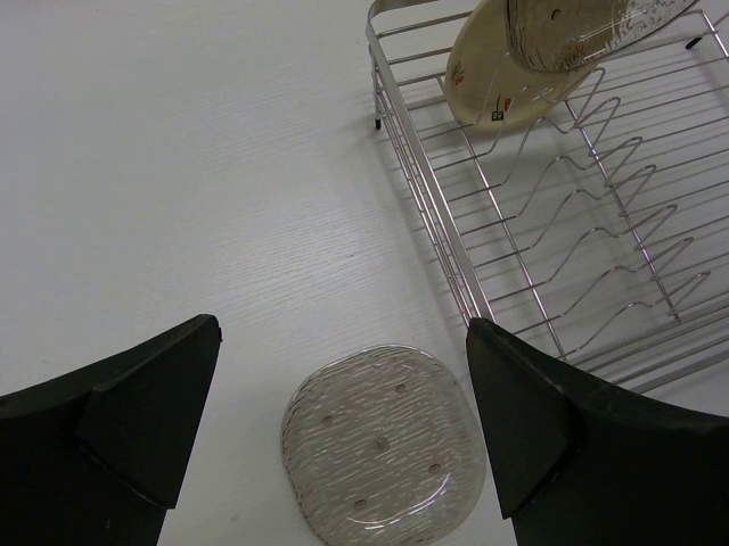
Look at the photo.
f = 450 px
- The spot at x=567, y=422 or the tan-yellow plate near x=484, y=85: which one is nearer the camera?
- The spot at x=567, y=422
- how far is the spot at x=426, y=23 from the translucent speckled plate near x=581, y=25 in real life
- 4.8 inches
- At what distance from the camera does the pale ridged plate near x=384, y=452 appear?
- 13.5 inches
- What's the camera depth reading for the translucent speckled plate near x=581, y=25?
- 13.7 inches
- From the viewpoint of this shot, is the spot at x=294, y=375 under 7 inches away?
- Nope
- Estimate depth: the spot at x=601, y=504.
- 2.7 inches
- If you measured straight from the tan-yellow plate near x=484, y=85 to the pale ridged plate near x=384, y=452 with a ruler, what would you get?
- 12.1 inches
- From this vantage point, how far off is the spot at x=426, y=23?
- 14.9 inches
